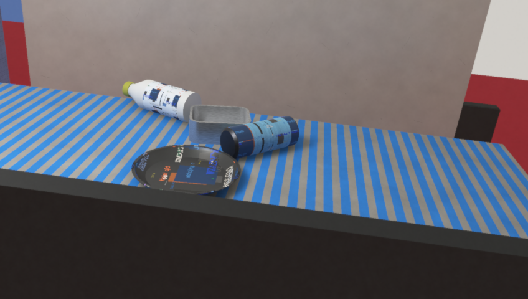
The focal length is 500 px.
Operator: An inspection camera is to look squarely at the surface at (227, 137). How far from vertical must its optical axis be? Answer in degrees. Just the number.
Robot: 90
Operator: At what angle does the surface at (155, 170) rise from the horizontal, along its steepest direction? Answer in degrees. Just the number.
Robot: 0
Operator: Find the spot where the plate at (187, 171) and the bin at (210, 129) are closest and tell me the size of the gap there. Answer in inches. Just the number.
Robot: 1.8
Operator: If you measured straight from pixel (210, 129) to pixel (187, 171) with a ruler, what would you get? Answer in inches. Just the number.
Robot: 4.7
